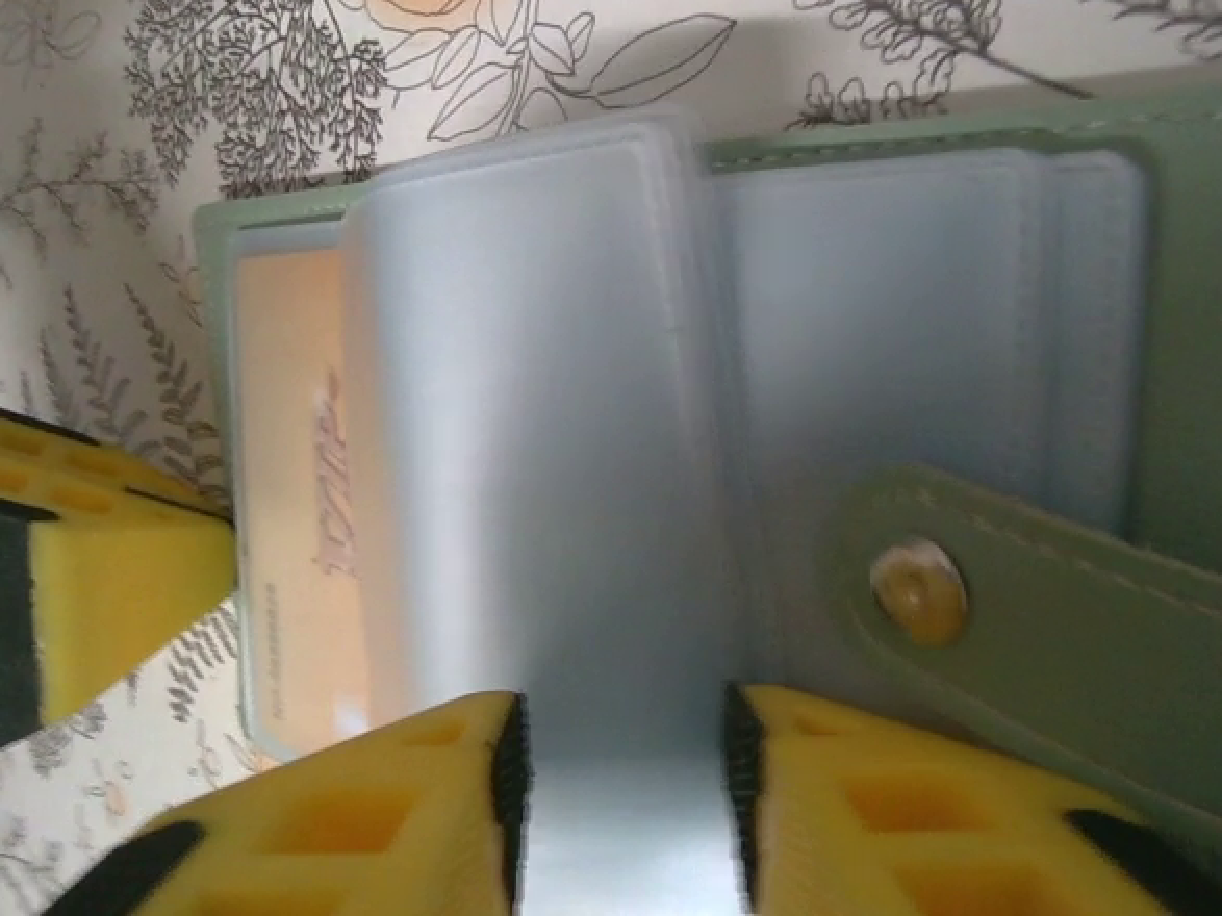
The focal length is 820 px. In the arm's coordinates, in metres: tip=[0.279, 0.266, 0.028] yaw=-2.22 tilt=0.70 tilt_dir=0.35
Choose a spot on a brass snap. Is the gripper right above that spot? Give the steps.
Brass snap: pixel (919, 588)
Going straight down, the gripper lands at: (636, 719)
Offset right in the picture ≈ 0.032 m
Offset up in the picture ≈ 0.021 m
Picture right, in the arm's axes = (cos(yaw), sin(yaw)) = (cos(-2.22), sin(-2.22)) = (-0.605, -0.797)
Picture up, in the arm's axes = (-sin(yaw), cos(yaw)) = (0.797, -0.605)
Move = offset right × picture right + offset up × picture up = 0.032 × (-0.605, -0.797) + 0.021 × (0.797, -0.605) = (-0.003, -0.038) m
New position = tip + move = (0.279, 0.266) + (-0.003, -0.038) = (0.276, 0.228) m
Distance to move = √((-0.003)² + (-0.038)²) = 0.038 m
Lined up (within 0.02 m)? 0.038 ≥ 0.02, so no
